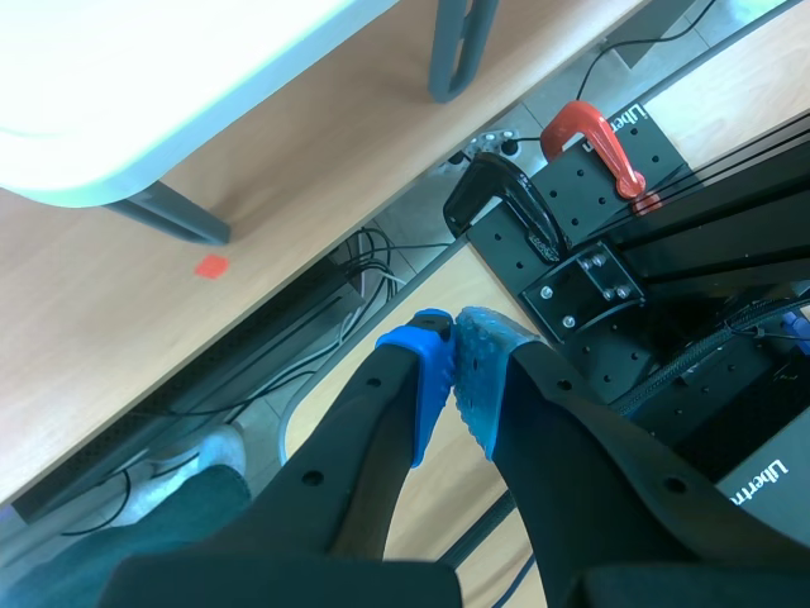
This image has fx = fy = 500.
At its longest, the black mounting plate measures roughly seventy-nine millimetres.
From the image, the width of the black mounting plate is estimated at fifty-two millimetres.
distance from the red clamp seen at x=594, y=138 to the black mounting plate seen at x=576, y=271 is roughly one hundred fourteen millimetres
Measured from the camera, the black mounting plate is three hundred ninety-nine millimetres away.
